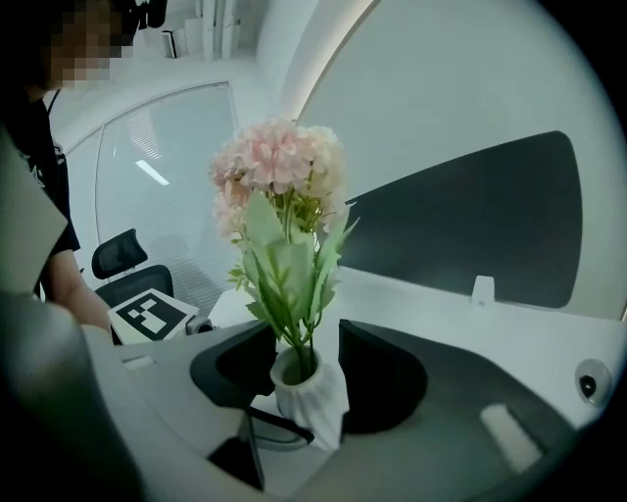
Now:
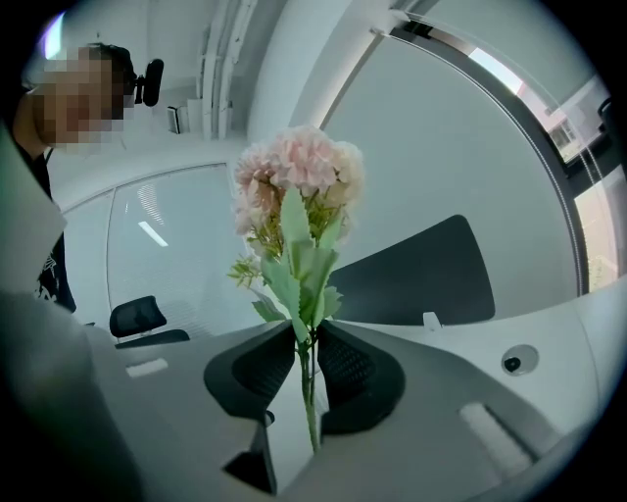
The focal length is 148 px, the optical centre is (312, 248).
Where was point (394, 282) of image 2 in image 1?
[446, 221]
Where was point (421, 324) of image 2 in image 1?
[469, 292]
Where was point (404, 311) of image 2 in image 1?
[447, 268]
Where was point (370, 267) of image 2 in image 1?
[411, 192]
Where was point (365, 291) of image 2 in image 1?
[394, 231]
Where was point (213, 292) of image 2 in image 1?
[206, 225]
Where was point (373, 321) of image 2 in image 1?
[394, 274]
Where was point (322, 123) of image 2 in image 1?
[354, 25]
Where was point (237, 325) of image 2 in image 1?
[232, 261]
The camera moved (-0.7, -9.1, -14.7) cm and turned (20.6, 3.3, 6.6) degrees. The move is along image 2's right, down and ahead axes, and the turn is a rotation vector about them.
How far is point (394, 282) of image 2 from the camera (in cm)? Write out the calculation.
Same point in image 1: (446, 221)
Lens distortion: too large to triangulate
Estimated depth ≈ 37.6 cm
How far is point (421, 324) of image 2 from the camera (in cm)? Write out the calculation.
Same point in image 1: (469, 292)
Lens distortion: too large to triangulate
Estimated depth ≈ 32.5 cm
